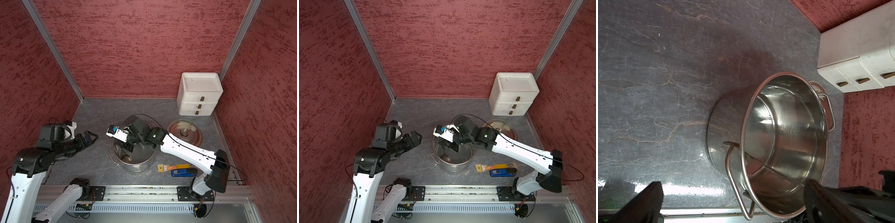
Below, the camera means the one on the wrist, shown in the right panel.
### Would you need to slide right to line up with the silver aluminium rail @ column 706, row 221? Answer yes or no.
no

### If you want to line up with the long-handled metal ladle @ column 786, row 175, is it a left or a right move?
right

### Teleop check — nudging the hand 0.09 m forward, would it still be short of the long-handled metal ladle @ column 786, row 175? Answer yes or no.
yes

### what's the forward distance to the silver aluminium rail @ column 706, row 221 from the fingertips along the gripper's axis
roughly 13.9 cm

